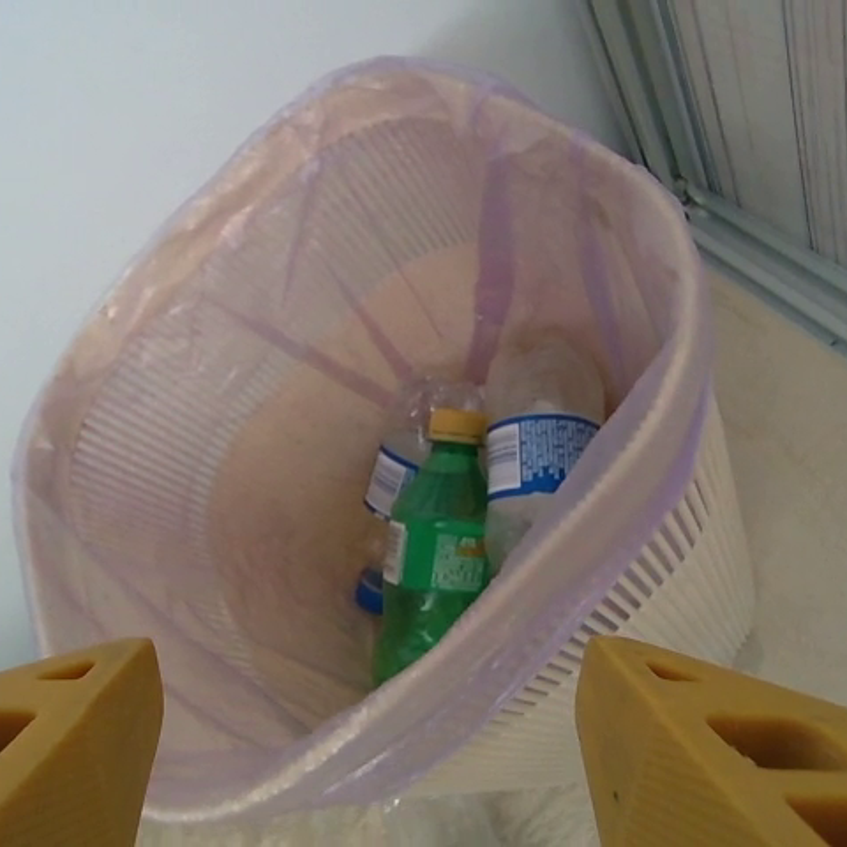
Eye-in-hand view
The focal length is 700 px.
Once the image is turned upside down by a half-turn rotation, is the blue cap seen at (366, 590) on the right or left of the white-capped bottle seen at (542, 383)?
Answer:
right
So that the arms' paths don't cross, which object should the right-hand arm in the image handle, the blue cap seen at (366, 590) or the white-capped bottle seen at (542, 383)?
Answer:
the white-capped bottle
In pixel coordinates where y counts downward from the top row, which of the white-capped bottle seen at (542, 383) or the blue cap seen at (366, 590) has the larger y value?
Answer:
the blue cap
